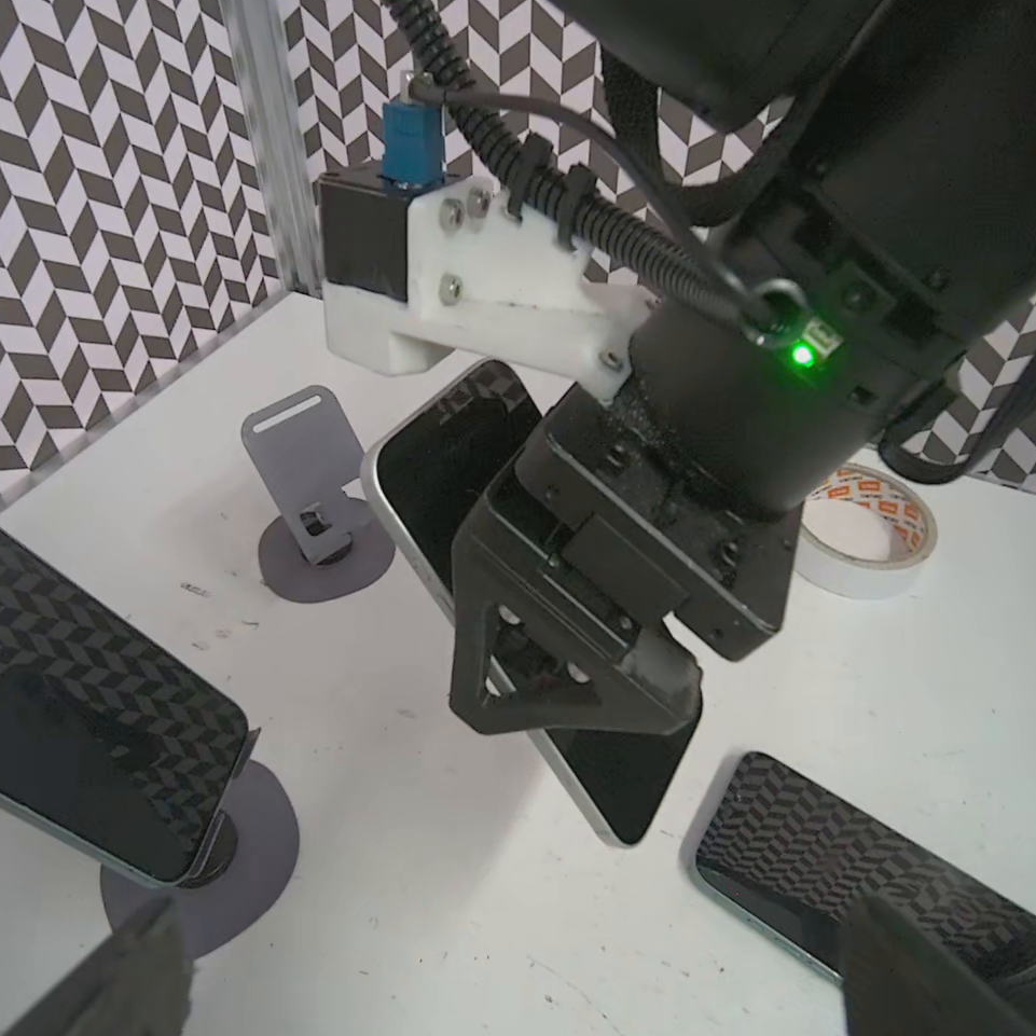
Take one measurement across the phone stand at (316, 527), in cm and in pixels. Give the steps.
Actual size ≈ 11.4 cm
Edges: (276, 402), (339, 597)
Apparent size = √((339 − 276)² + (597 − 402)²) = 205 px
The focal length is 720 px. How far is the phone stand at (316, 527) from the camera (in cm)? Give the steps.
Depth = focal length × actual size / apparent size = 720 × 11.4 / 205 = 40.0 cm
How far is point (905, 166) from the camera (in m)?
0.121
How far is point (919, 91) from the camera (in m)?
0.116
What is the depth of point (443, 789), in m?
0.346
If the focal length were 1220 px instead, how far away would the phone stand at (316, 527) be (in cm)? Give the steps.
Depth = focal length × actual size / apparent size = 1220 × 11.4 / 205 = 67.8 cm
